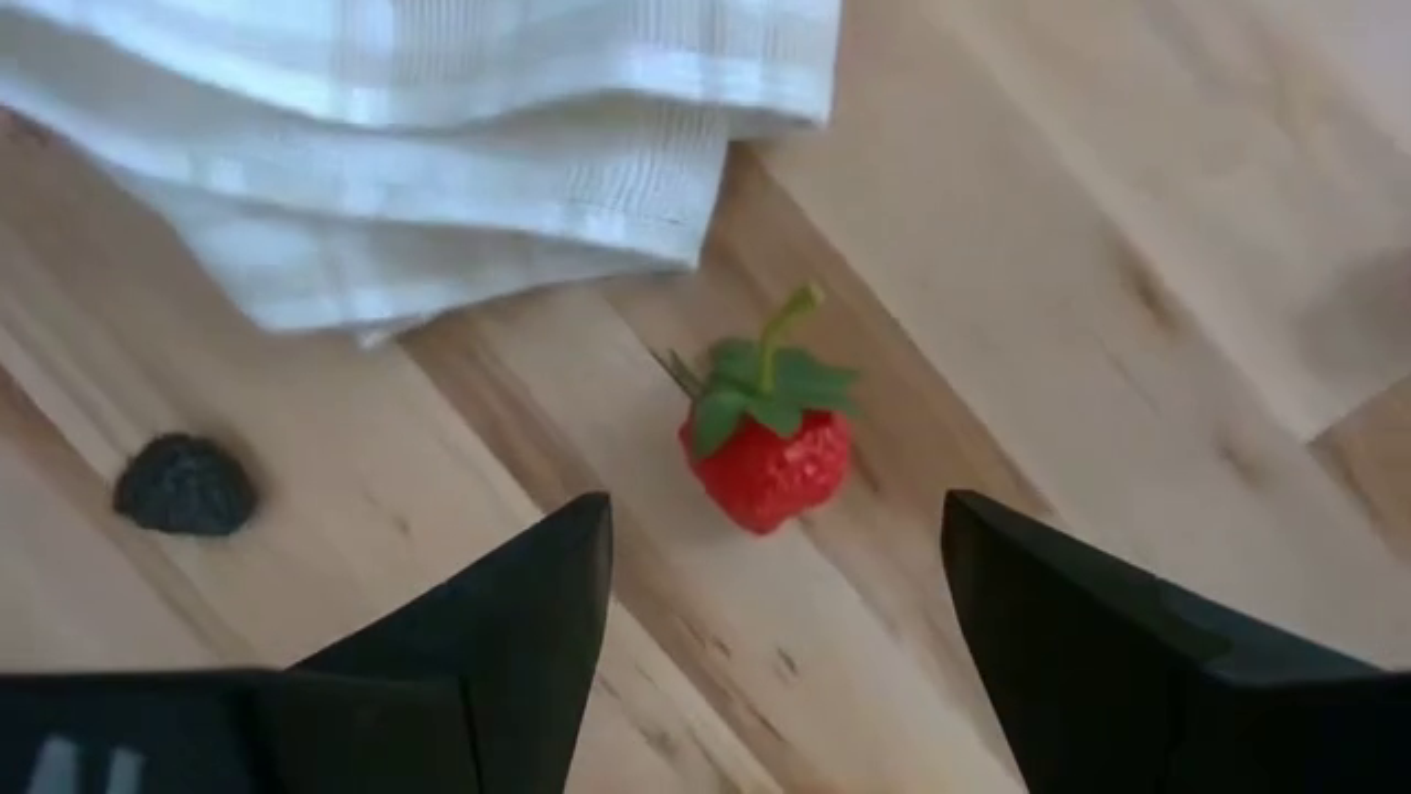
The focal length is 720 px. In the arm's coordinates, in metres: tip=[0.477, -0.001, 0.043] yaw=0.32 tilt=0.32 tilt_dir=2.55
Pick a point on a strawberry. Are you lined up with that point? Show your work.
Strawberry: pixel (766, 451)
Going straight down, the gripper lands at: (799, 490)
Error right in the image ≈ -0.005 m
Error up in the image ≈ 0.007 m
Image right, in the arm's axes = (cos(yaw), sin(yaw)) = (cos(0.32), sin(0.32)) = (0.949, 0.315)
Image up, in the arm's axes = (-sin(yaw), cos(yaw)) = (-0.315, 0.949)
Move = error right · image right + error up · image up = -0.005 · (0.949, 0.315) + 0.007 · (-0.315, 0.949) = (-0.007, 0.005) m
New position = tip + move = (0.477, -0.001) + (-0.007, 0.005) = (0.470, 0.004) m
Length of the move = √((-0.007)² + 0.005²) = 0.009 m
Lined up (within 0.02 m)? 0.009 < 0.02, so yes
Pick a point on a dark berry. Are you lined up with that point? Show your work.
Dark berry: pixel (186, 486)
Going straight down, the gripper lands at: (799, 490)
Error right in the image ≈ -0.139 m
Error up in the image ≈ -0.009 m
Image right, in the arm's axes = (cos(yaw), sin(yaw)) = (cos(0.32), sin(0.32)) = (0.949, 0.315)
Image up, in the arm's axes = (-sin(yaw), cos(yaw)) = (-0.315, 0.949)
Move = error right · image right + error up · image up = -0.139 · (0.949, 0.315) + (-0.009) · (-0.315, 0.949) = (-0.129, -0.052) m
New position = tip + move = (0.477, -0.001) + (-0.129, -0.052) = (0.348, -0.053) m
Length of the move = √((-0.129)² + (-0.052)²) = 0.139 m
Lined up (within 0.02 m)? 0.139 ≥ 0.02, so no
